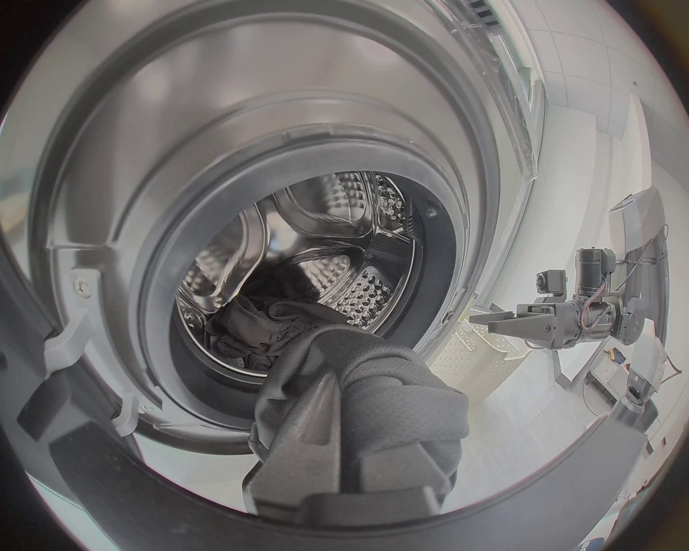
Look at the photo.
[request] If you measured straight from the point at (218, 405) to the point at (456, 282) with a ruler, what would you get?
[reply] Approximately 29.5 centimetres.
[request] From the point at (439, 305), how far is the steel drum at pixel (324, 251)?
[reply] Approximately 29.4 centimetres.
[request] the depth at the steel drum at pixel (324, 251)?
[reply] Approximately 44.8 centimetres.
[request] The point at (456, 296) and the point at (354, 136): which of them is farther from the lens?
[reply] The point at (456, 296).
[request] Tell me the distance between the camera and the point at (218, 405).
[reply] Approximately 13.2 centimetres.
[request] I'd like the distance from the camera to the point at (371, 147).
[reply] Approximately 8.1 centimetres.
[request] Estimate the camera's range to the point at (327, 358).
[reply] Approximately 8.5 centimetres.
